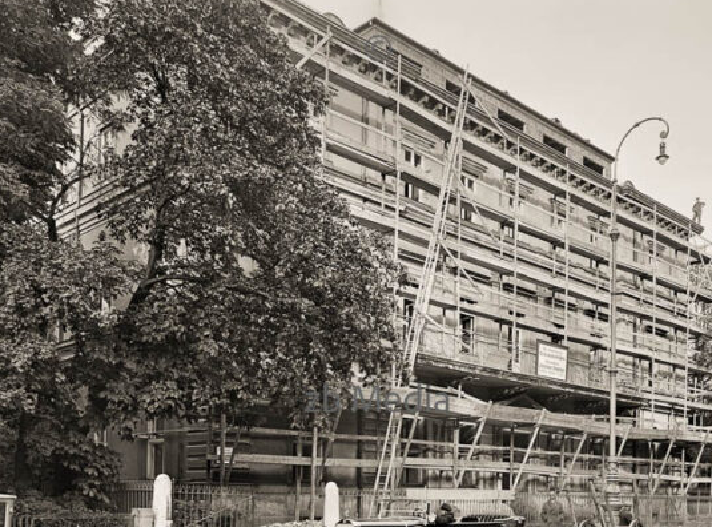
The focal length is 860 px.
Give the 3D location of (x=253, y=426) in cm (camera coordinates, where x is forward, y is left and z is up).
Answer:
(2344, 281, -447)

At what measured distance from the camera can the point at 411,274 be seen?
29552 millimetres

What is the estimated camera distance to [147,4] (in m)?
18.0

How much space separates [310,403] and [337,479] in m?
8.32

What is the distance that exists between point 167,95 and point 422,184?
565 inches

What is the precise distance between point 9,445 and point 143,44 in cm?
902

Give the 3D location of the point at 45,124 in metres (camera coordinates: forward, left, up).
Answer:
(18.52, 6.60, 2.96)

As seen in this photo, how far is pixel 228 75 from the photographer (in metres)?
18.3

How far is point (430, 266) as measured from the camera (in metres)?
29.4

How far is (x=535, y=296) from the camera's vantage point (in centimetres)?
3684

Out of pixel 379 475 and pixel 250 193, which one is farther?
pixel 379 475

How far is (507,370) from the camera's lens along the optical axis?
3147 centimetres

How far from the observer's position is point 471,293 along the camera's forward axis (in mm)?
31719

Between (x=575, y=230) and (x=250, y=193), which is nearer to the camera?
(x=250, y=193)

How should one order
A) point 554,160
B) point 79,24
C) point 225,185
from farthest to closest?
point 554,160, point 79,24, point 225,185

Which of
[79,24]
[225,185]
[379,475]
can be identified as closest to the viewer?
[225,185]

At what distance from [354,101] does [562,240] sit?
1370 cm

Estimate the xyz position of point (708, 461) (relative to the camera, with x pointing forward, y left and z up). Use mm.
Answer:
(43568, -18246, -10220)

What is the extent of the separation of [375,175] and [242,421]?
10762 mm

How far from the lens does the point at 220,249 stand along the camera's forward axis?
18.2 meters

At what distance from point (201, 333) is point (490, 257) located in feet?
57.8

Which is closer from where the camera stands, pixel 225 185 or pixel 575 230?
pixel 225 185

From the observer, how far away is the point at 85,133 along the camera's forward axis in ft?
98.7
